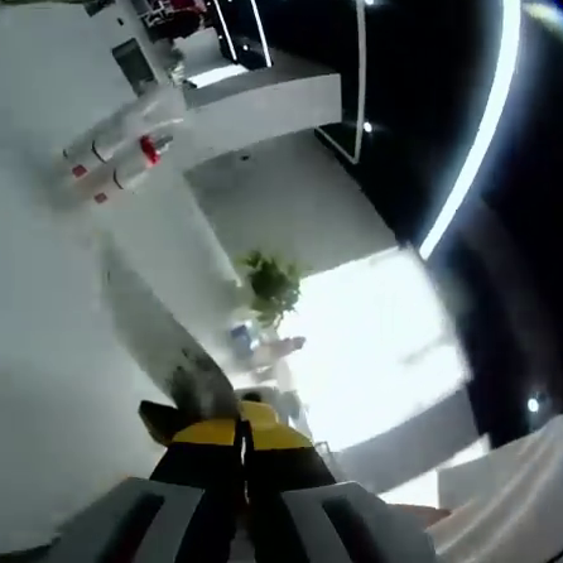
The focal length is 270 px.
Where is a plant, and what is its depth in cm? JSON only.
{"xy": [274, 282], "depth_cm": 119.1}
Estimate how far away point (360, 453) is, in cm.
189.5
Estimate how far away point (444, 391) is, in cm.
191.0
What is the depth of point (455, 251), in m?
2.134
